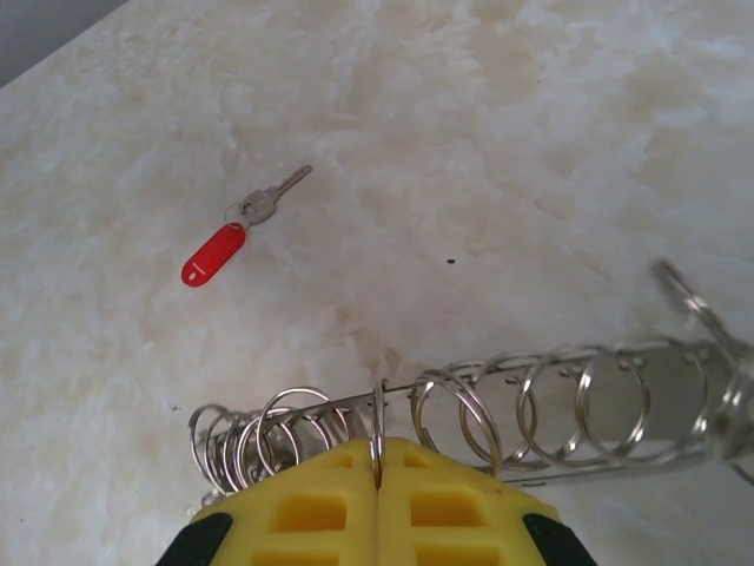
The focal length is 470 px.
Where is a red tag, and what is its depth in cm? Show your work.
Position in the image: (229, 238)
Edges: (185, 283), (242, 226)
Apparent span = √((242 − 185)² + (283 − 226)²) = 81 px
Physical span ≈ 4.9 cm
Distance = focal length × physical span / apparent span = 470 × 4.9 / 81 = 28.4 cm
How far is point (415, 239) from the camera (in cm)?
25.6
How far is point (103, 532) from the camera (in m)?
0.223
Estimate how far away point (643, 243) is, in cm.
22.1
